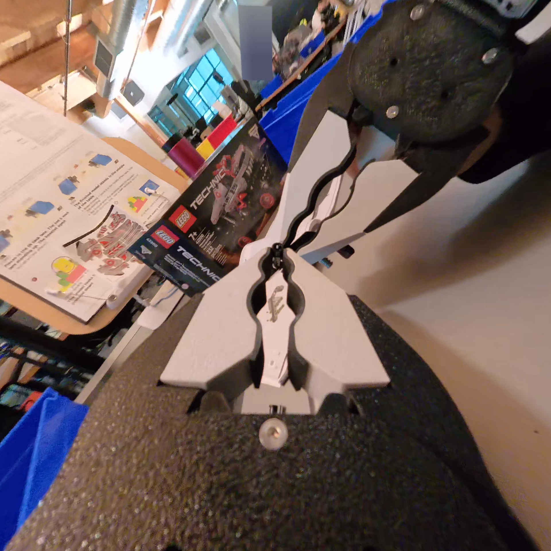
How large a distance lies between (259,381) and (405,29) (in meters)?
0.247

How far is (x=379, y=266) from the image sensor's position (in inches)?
8.51

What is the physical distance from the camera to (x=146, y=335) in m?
0.471

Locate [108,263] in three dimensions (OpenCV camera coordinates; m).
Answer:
(-0.279, -0.020, 0.386)

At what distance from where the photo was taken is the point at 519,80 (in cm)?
12.4

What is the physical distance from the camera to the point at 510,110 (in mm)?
132

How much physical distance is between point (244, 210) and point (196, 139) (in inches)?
93.25

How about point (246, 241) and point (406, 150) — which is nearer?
point (406, 150)

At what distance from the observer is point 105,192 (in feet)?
1.385

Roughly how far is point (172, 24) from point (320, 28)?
380.0 cm

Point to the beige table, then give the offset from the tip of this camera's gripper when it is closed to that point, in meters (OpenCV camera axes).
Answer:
[447,298], offset (0.121, 0.031, 0.011)

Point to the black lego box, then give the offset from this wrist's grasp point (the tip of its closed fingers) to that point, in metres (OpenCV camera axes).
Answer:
(220,209), offset (-0.090, -0.095, 0.228)

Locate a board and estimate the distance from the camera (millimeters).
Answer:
[59, 209], 392 millimeters

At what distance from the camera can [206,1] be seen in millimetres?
4955

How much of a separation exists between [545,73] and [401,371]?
0.602 ft

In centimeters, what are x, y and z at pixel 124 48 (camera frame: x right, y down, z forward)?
(-256.1, -384.6, 391.9)

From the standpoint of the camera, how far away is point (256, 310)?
0.348ft

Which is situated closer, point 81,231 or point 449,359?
point 449,359

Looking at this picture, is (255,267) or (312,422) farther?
(255,267)

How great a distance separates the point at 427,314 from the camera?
0.540 ft
